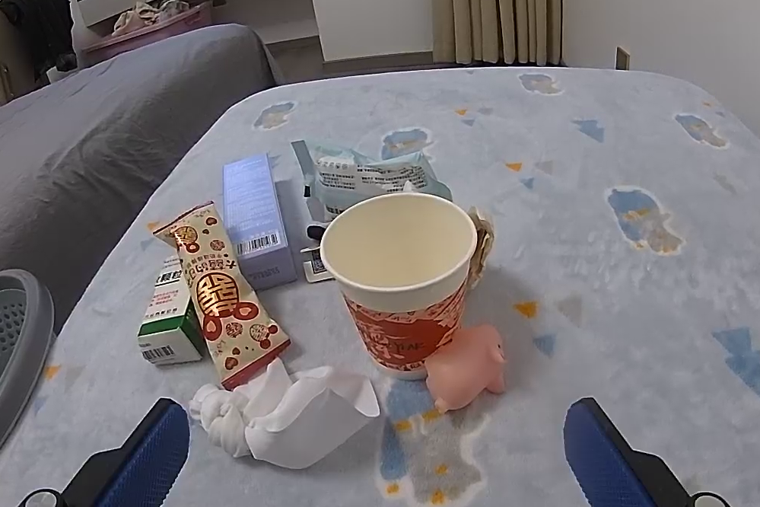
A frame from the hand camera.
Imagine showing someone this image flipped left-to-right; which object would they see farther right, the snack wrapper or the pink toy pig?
the snack wrapper

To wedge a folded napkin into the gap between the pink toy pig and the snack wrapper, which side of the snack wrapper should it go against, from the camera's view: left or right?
right

